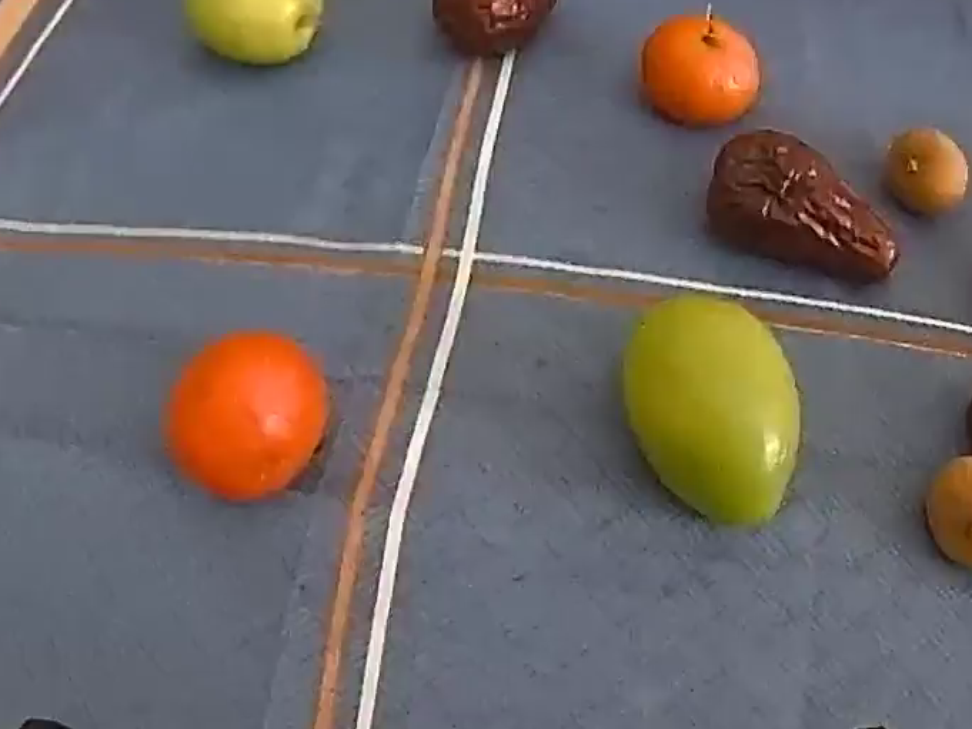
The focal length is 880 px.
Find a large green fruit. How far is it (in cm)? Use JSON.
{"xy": [705, 371], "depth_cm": 18.2}
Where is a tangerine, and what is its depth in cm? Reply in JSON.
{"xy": [246, 410], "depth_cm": 19.0}
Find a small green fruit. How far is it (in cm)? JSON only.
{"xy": [254, 10], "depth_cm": 26.0}
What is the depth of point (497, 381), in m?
0.22
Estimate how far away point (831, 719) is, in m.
0.18
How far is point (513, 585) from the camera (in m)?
0.20
